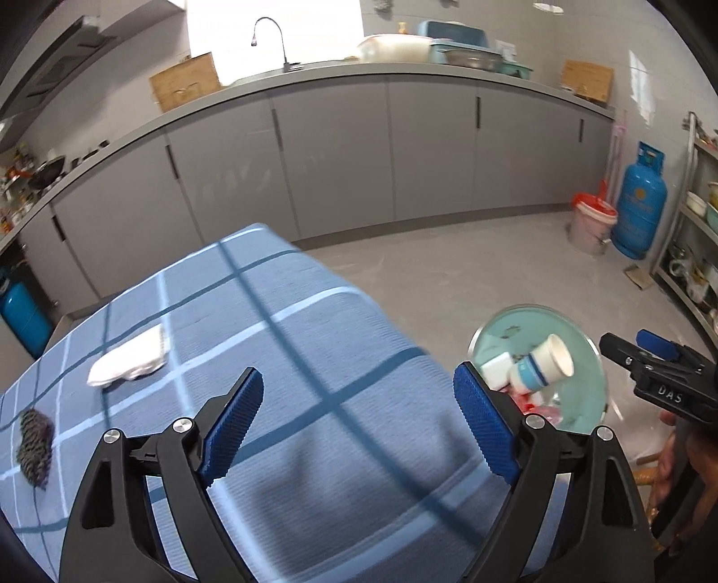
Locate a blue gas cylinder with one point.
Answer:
(639, 202)

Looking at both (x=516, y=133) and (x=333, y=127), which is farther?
(x=516, y=133)

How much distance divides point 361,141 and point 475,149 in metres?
0.536

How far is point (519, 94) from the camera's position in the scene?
0.869 metres

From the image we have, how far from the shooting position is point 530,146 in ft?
3.473

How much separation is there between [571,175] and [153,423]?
6.552ft

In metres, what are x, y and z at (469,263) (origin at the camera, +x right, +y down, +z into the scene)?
(0.478, -0.131, 1.094)

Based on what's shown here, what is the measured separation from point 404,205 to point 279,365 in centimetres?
110.8

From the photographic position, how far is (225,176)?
932 millimetres

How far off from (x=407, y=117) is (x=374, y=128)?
145 mm

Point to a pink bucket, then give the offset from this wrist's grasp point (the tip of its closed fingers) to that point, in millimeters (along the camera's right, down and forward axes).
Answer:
[589,226], offset (1136, -365, 826)

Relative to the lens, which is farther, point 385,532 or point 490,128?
point 490,128

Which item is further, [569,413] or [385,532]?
[569,413]

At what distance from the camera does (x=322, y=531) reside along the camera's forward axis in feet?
0.389

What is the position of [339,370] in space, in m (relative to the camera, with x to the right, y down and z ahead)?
(-0.013, 0.059, 0.209)

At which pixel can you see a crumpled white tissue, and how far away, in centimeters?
[128,361], 20.6 centimeters

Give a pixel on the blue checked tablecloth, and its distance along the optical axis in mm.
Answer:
(291, 358), 221 mm

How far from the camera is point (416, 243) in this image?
4.026 feet

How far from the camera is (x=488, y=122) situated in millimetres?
962

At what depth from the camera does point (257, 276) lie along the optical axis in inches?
12.26

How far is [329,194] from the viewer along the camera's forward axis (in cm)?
108.8

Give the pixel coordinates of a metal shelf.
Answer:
(699, 224)
